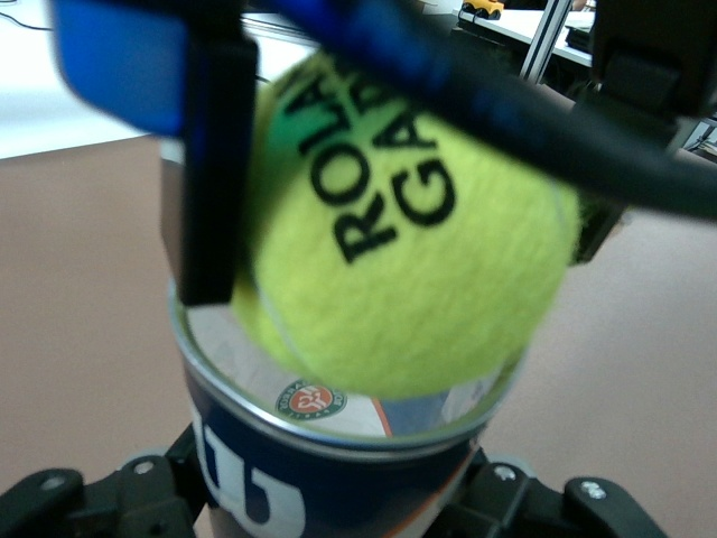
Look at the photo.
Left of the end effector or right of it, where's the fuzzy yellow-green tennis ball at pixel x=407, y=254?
Right
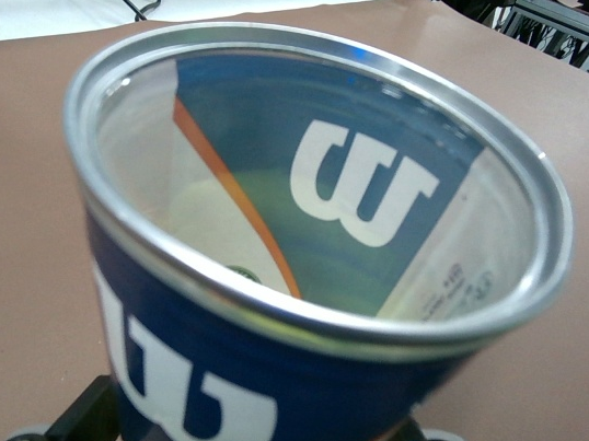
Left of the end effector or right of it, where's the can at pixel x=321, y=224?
Right
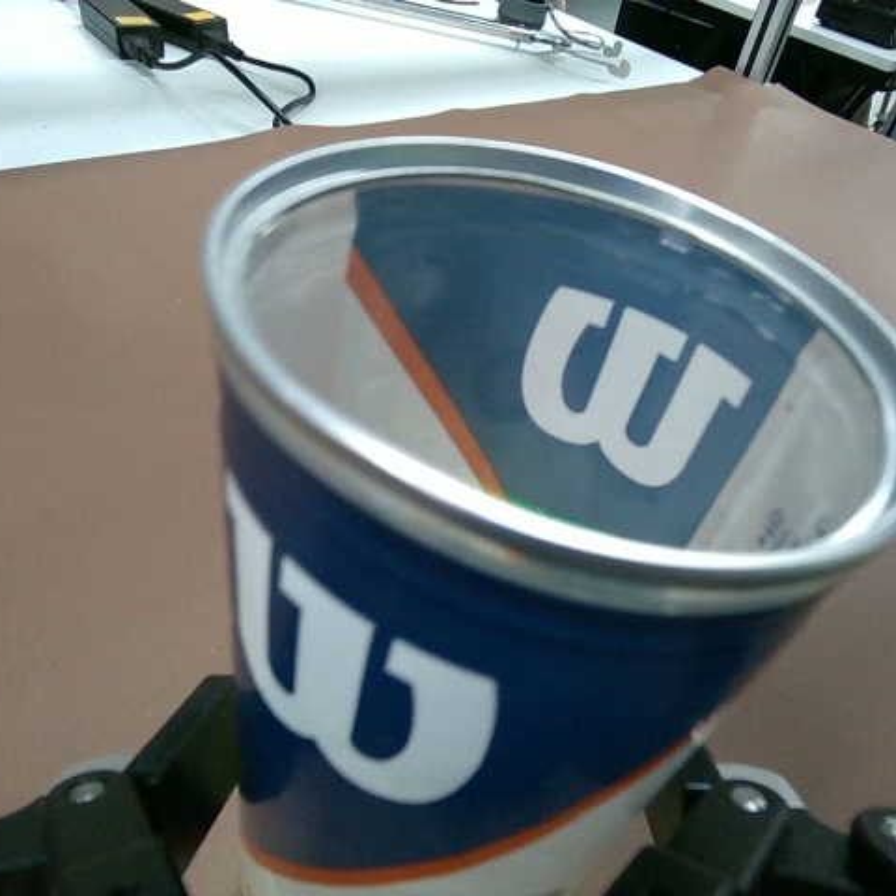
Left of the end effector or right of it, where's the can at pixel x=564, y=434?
Right
